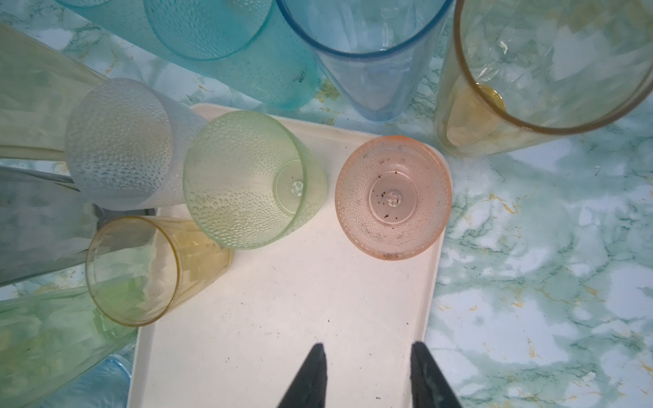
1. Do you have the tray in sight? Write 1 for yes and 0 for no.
1
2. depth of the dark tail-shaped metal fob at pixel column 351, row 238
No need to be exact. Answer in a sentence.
I can't see the dark tail-shaped metal fob here.
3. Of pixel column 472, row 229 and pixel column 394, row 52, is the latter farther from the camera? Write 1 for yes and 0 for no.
0
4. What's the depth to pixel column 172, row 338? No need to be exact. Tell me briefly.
Looks like 30 cm.
